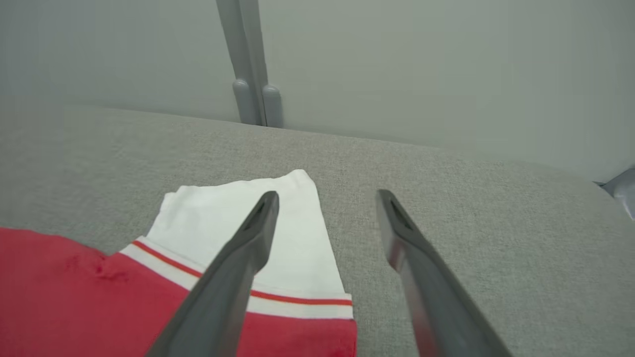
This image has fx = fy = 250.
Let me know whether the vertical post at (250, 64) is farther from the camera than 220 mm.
yes
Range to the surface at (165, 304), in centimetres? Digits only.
15.9
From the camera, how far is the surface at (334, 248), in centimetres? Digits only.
19.6
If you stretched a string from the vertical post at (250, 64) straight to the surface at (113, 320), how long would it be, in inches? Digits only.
19.0
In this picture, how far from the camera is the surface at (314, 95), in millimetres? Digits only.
534
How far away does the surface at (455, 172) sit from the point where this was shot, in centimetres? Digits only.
26.3
